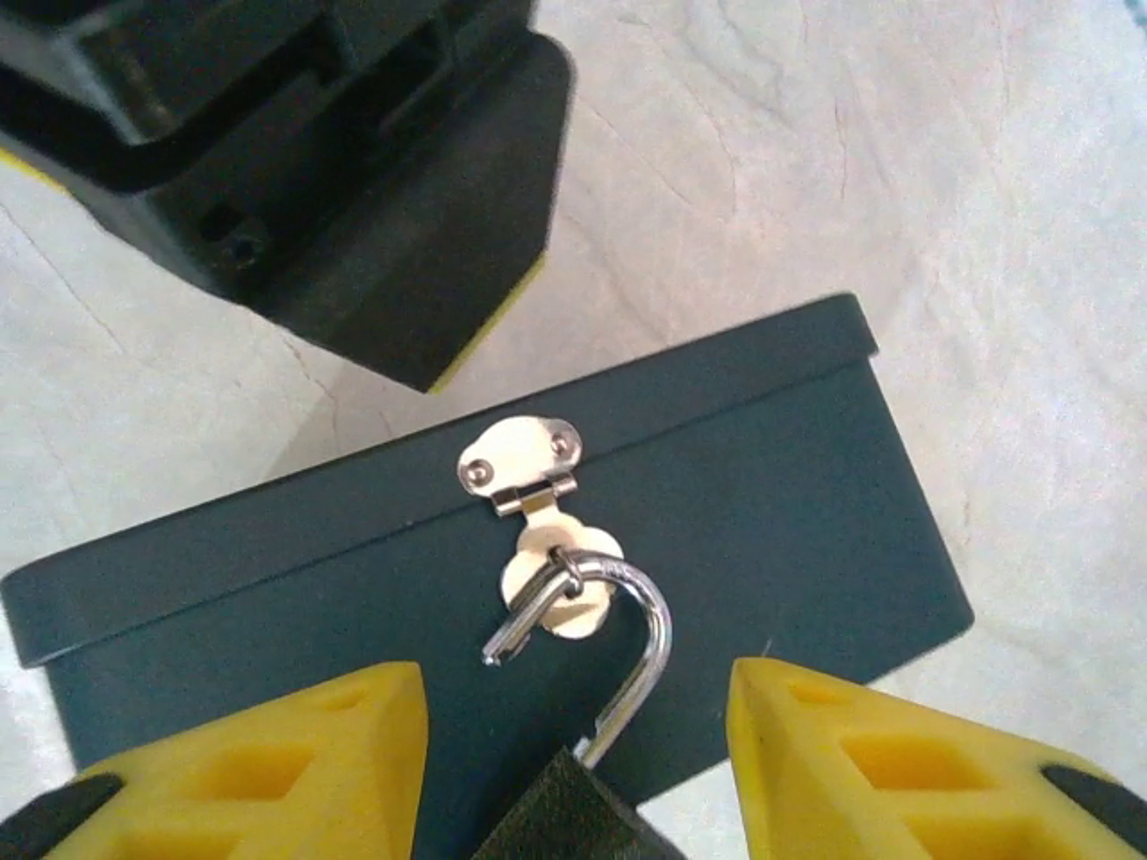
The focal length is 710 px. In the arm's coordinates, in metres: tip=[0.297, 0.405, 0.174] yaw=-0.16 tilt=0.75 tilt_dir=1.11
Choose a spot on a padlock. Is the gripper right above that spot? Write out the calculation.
Padlock: at (556, 821)
Where the gripper would land: (528, 677)
Error right in the image: about 0.002 m
Error up in the image: about -0.021 m
Image right, in the arm's axes = (cos(yaw), sin(yaw)) = (cos(-0.16), sin(-0.16)) = (0.987, -0.159)
Image up, in the arm's axes = (-sin(yaw), cos(yaw)) = (0.159, 0.987)
Move = error right * image right + error up * image up = 0.002 * (0.987, -0.159) + (-0.021) * (0.159, 0.987) = (-0.001, -0.021) m
Goal = tip + move = (0.297, 0.405) + (-0.001, -0.021) = (0.296, 0.384) m
Distance to move = sqrt((-0.001)^2 + (-0.021)^2) = 0.021 m
Lined up (within 0.02 m)? 0.021 >= 0.02, so no
